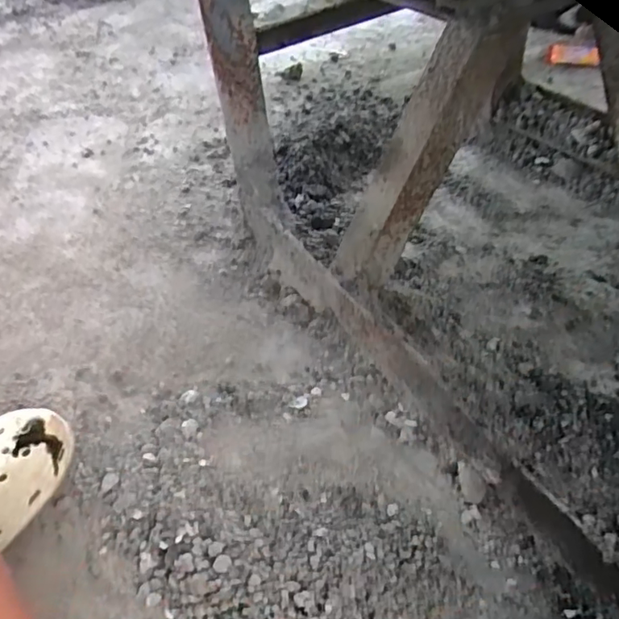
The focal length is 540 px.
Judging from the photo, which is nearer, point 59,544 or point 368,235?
point 59,544

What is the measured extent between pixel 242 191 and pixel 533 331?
1.386 ft

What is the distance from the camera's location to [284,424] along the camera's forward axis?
21.63 inches

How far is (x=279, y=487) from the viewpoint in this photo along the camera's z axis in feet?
1.627

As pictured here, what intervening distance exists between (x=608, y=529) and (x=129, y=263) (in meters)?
0.638

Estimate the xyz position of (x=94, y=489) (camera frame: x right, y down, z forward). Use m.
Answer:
(-0.194, 0.163, 0.491)

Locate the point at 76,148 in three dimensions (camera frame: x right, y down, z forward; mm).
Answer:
(-447, -309, 1046)

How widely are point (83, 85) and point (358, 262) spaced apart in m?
1.023

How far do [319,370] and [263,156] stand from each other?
327mm

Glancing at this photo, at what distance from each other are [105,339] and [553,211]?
62.8 centimetres

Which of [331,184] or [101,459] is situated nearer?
[101,459]

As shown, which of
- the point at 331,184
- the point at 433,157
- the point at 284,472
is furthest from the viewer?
the point at 331,184

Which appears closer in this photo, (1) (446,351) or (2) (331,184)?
(1) (446,351)

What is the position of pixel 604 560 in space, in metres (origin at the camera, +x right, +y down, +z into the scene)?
(0.203, 0.173, 0.375)

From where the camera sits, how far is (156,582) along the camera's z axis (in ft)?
1.418

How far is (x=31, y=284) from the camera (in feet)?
2.368

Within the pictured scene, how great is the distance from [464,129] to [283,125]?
0.547 meters

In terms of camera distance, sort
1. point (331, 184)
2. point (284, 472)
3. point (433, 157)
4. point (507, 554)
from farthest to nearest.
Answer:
point (331, 184), point (433, 157), point (284, 472), point (507, 554)

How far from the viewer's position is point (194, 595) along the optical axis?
40.9 cm

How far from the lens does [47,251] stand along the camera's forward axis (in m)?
0.790

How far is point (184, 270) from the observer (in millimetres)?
755

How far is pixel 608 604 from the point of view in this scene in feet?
1.315

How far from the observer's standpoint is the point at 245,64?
66.4cm
